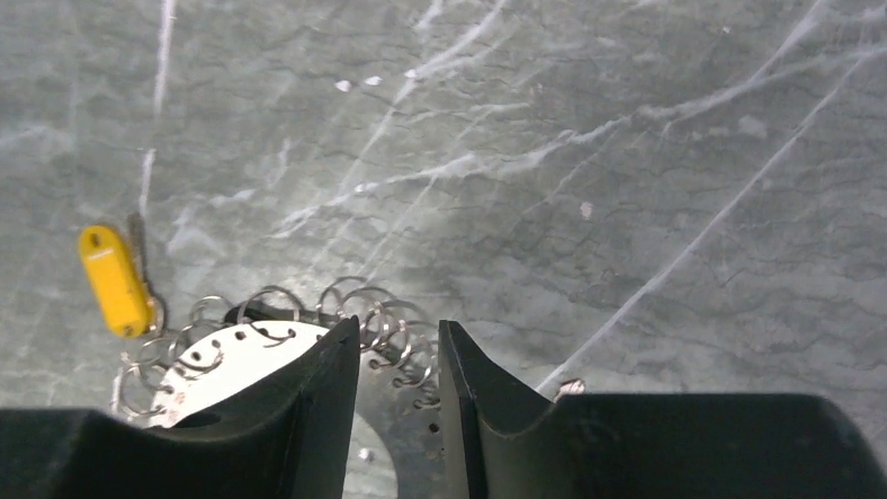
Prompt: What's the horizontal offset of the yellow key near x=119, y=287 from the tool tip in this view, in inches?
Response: 4.6 in to the left

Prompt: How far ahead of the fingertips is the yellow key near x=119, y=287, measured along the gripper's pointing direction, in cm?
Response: 4.0 cm

